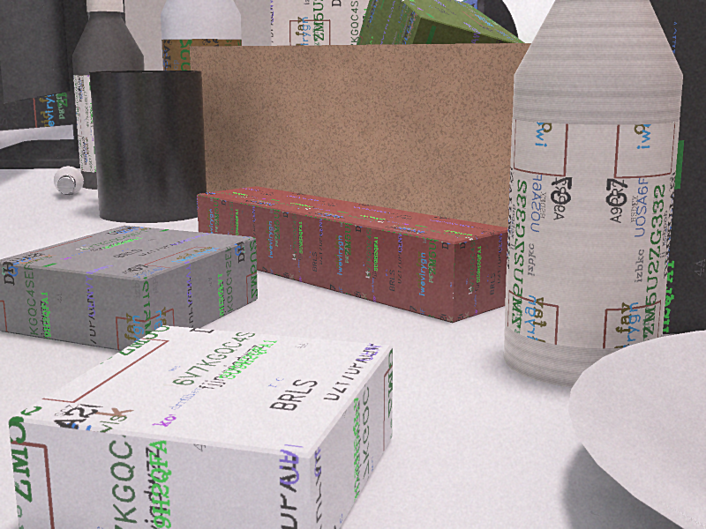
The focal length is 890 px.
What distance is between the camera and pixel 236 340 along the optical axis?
0.879 ft

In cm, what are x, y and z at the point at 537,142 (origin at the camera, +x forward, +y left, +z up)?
(30.2, -6.3, 4.2)

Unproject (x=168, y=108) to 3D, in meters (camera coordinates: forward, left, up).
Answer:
(0.604, 0.125, 0.107)

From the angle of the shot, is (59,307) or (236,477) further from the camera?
(59,307)

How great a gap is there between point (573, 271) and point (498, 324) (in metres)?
0.087

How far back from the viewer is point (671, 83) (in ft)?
0.961

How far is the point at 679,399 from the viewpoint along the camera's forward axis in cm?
26.7

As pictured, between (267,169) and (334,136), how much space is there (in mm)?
70

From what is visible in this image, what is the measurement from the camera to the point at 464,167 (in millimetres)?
573

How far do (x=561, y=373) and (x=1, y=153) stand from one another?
803 mm

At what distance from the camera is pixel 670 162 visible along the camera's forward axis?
30.2cm

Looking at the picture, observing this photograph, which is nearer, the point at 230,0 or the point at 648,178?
the point at 648,178

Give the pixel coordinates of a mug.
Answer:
[148,144]

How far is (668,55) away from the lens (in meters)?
0.296

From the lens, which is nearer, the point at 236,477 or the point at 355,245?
the point at 236,477

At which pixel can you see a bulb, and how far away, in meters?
[68, 180], 0.711 meters

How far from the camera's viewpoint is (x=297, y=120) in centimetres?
64.9

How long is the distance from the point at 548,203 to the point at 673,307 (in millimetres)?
100

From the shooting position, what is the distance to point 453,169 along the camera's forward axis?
578 millimetres
